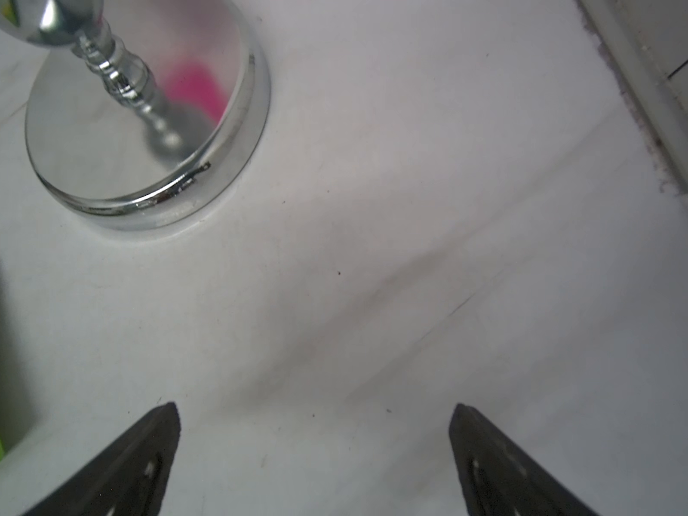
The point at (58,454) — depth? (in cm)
Roughly 13.0 cm
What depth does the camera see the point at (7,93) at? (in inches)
Roughly 7.5 in
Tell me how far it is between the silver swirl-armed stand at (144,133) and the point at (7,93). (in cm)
Roughly 15.8 cm
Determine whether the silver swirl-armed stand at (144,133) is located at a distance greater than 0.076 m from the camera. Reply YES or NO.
YES
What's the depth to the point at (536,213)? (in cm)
Roughly 14.7 cm
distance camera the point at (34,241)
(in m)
Roughly 0.160 m
